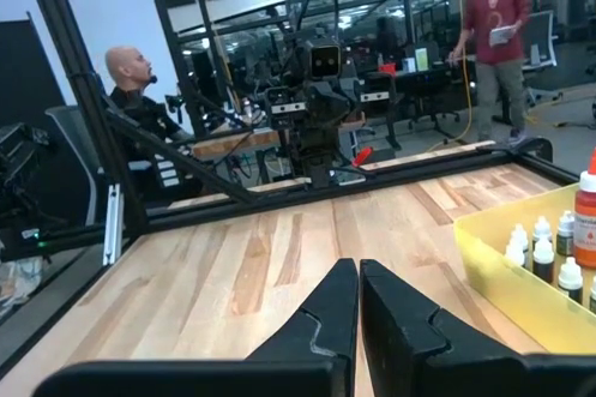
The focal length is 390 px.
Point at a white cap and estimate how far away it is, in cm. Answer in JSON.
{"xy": [570, 277], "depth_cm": 33.0}
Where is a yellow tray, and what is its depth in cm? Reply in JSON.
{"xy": [557, 322], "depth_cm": 28.1}
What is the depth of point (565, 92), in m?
4.580
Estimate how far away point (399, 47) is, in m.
4.156
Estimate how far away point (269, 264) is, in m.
0.541
